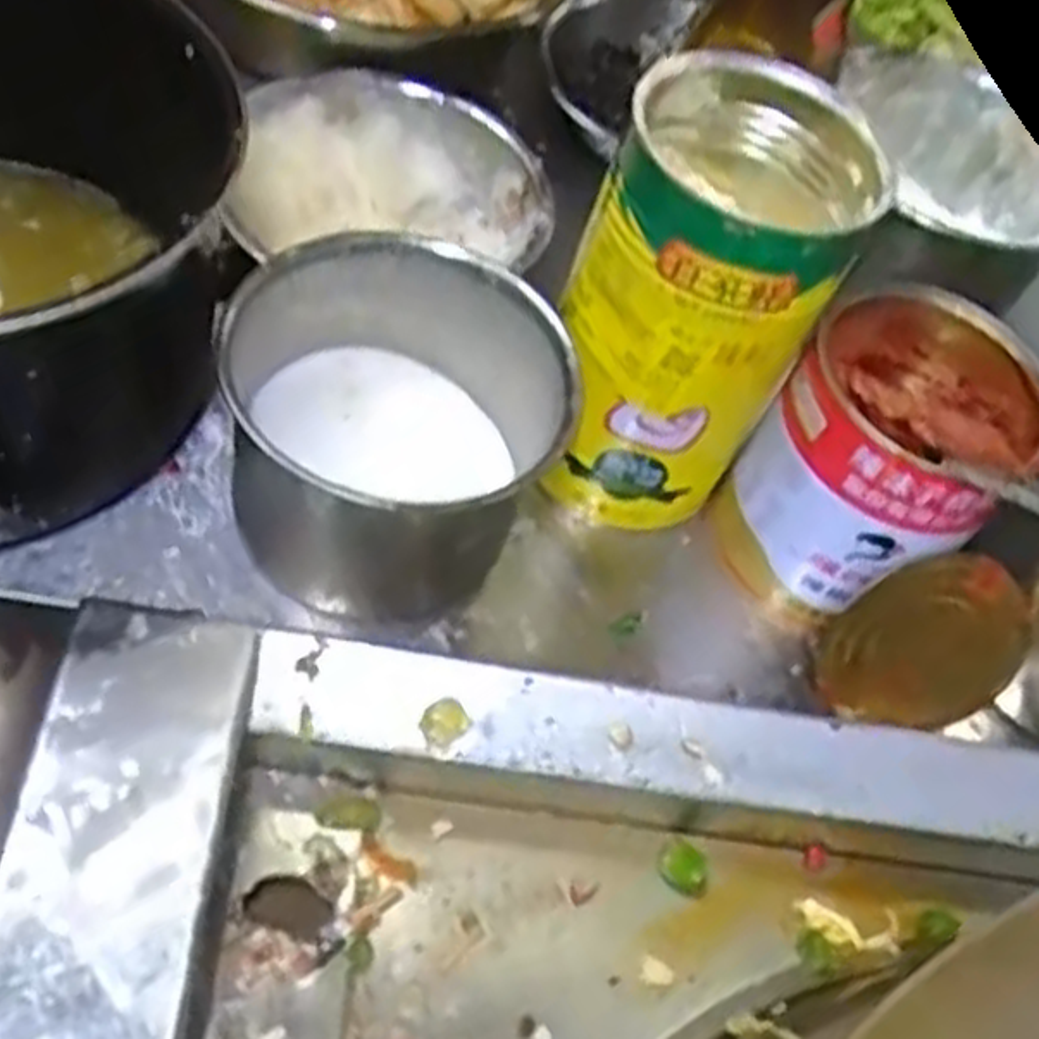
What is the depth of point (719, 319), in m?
0.45
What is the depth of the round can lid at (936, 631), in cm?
48.0
